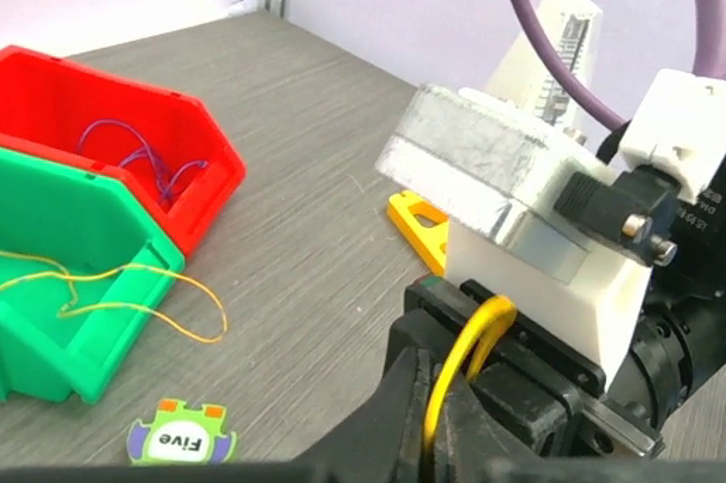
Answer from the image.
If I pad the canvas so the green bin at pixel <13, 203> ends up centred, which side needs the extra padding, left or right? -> Left
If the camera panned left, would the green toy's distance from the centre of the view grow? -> No
